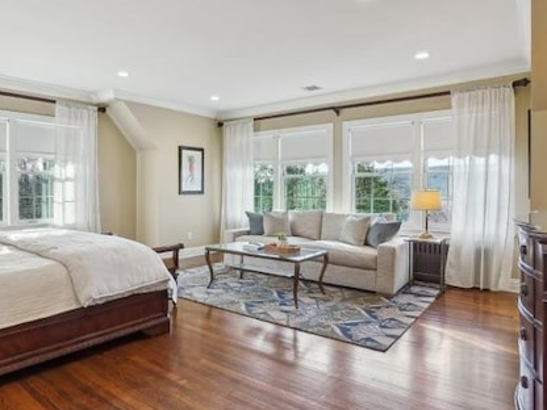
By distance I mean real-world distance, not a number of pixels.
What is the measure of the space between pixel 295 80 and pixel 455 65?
1.84 metres

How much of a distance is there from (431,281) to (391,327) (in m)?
2.01

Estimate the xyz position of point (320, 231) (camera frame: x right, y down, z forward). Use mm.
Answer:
(633, 385, 5986)

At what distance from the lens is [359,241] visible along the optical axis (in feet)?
17.4

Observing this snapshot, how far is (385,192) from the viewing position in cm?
598

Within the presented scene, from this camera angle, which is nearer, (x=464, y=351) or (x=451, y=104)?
(x=464, y=351)

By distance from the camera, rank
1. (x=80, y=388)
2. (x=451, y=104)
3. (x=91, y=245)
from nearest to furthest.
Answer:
(x=80, y=388), (x=91, y=245), (x=451, y=104)

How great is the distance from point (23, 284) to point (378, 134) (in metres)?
4.94

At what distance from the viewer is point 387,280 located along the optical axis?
4.71 meters

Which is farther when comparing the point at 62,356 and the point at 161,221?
the point at 161,221

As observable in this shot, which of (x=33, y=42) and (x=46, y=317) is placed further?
(x=33, y=42)

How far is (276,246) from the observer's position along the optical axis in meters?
4.57

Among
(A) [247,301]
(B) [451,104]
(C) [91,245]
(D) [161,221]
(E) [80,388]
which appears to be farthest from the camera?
(D) [161,221]

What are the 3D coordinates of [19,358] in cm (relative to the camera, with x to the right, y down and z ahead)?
(-164, 99, 244)

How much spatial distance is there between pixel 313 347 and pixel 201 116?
196 inches

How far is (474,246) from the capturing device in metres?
5.22

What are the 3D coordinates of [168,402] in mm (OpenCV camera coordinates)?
(-609, 1138, 2295)

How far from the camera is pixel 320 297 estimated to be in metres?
4.58

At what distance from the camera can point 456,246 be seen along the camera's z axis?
531 cm

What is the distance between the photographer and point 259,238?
586cm

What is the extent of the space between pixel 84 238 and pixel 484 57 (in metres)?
4.50

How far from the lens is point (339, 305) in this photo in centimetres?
431

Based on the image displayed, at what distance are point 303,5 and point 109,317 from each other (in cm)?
281
